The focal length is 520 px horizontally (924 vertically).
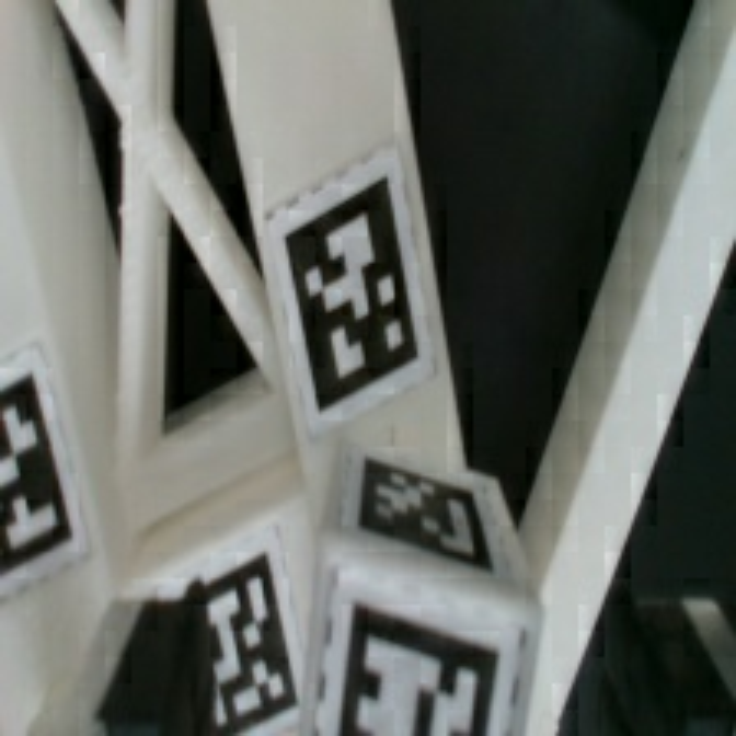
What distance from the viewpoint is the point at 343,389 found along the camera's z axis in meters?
0.10

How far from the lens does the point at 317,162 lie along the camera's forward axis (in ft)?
0.30

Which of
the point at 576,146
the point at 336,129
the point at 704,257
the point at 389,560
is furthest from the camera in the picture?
the point at 576,146

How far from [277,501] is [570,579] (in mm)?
117

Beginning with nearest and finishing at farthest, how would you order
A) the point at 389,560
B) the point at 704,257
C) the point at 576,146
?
the point at 389,560, the point at 704,257, the point at 576,146

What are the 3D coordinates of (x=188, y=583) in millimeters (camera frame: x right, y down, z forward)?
(-37, 25, 103)

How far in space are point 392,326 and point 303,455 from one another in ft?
0.07

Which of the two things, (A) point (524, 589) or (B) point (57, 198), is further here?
(B) point (57, 198)

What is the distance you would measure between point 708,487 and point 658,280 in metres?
0.07

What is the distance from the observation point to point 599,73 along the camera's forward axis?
0.18m

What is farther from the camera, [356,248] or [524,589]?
[356,248]

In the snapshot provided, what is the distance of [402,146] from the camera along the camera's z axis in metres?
0.09

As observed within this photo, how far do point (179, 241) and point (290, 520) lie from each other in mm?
111

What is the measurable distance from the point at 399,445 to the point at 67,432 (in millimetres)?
63

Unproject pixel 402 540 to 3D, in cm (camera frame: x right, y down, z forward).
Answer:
(0.4, 1.4, 7.4)

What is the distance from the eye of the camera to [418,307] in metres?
0.10

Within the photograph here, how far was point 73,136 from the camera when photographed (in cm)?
11.5

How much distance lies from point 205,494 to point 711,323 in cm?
18.5

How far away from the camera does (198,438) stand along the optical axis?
0.356 feet

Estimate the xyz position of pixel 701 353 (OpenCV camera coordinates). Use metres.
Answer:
(0.124, -0.002, 0.197)

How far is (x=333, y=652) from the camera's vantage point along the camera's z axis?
0.229 feet

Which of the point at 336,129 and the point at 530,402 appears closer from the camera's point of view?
the point at 336,129

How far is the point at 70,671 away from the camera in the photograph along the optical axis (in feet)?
0.34
